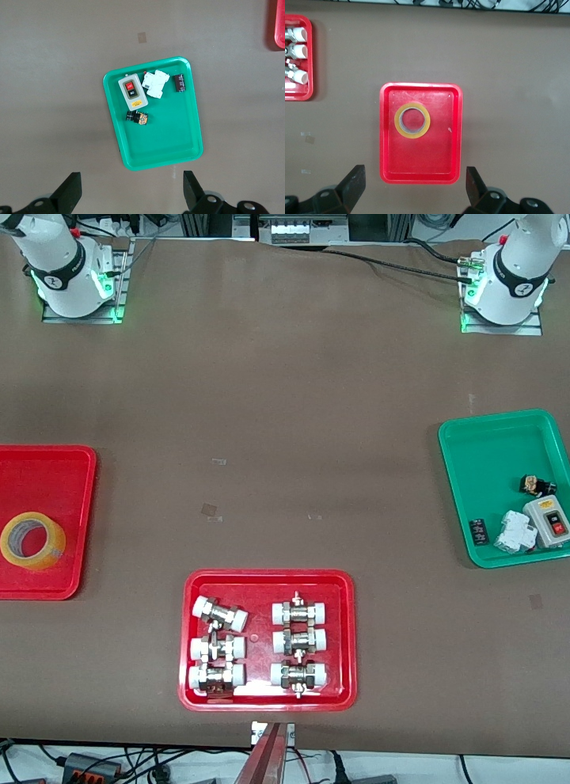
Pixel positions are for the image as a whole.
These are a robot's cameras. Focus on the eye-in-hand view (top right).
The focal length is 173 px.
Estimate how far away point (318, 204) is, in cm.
9.7
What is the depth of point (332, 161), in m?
0.590
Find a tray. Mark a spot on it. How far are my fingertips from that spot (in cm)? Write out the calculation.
Where the fingertips would meet: at (417, 170), depth ≈ 16.4 cm
Tray: at (418, 177), depth ≈ 58.4 cm
Forward = object depth - fingertip depth = 58.4 - 16.4 = 42.0 cm
Right of the fingertips ≈ -2.3 cm
Down from the fingertips ≈ 17.6 cm
Total distance = √(forward² + right² + down²) = √(42.0² + (-2.3)² + 17.6²) = 45.6 cm
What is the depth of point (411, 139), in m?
0.590
